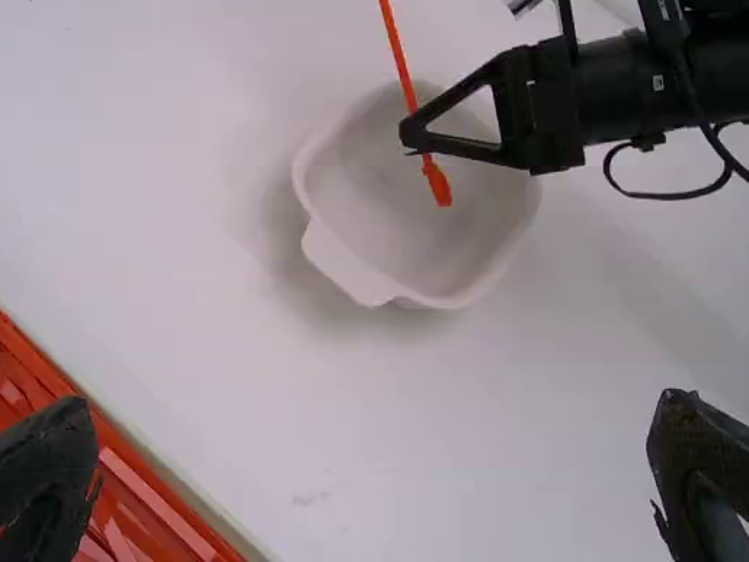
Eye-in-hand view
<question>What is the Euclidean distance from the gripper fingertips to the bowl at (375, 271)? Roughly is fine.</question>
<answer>The distance separating the bowl at (375, 271) from the fingertips is 22 cm.</answer>
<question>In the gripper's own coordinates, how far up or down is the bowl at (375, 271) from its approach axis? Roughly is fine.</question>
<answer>For the arm to point straight at the bowl at (375, 271), its up/down shift in the gripper's frame is 9 cm down.</answer>
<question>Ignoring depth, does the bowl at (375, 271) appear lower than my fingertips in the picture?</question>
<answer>No.</answer>
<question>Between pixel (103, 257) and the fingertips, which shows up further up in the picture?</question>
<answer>In the picture, pixel (103, 257) appears further up.</answer>
